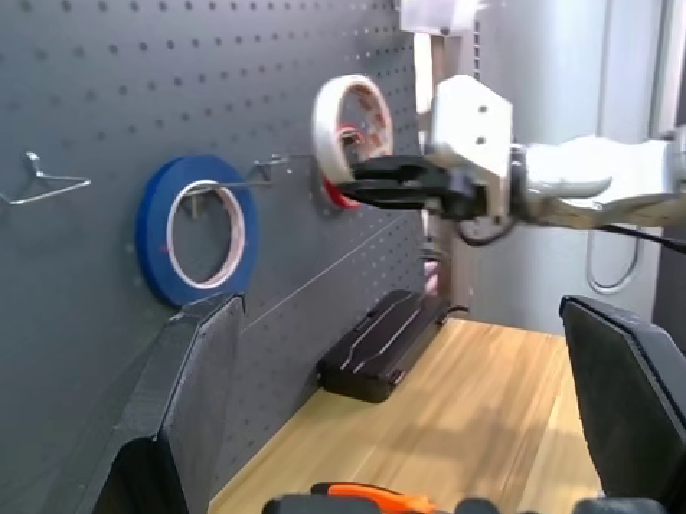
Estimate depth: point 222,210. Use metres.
Depth: 0.451 m.

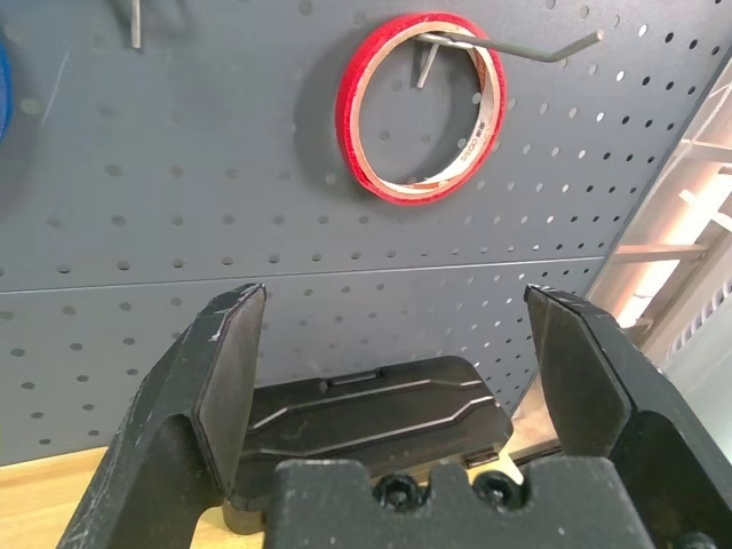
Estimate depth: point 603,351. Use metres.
Depth: 0.091 m.

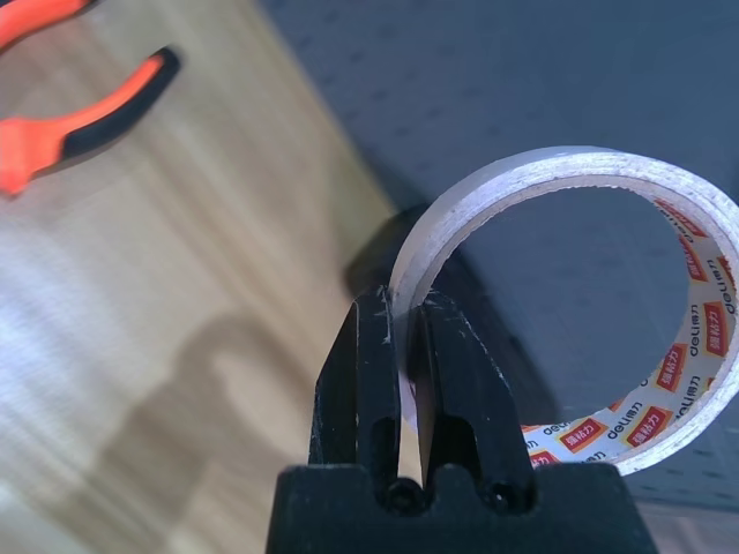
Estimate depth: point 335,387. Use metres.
Depth: 0.085 m.

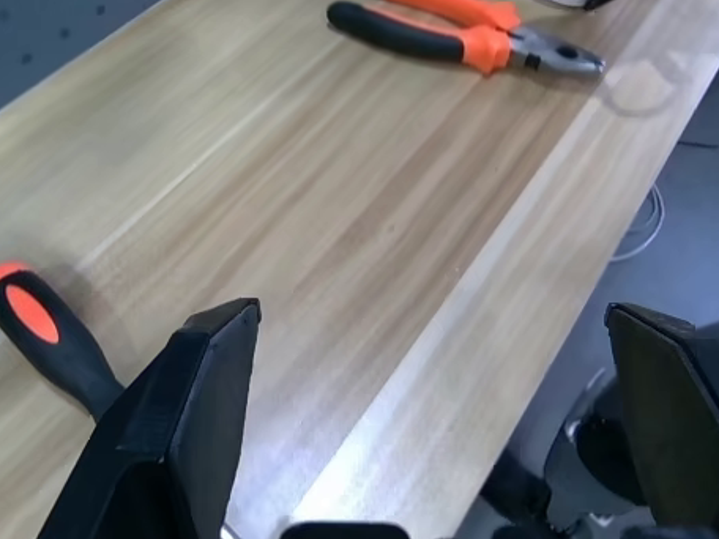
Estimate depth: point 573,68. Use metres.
Depth: 0.334 m.

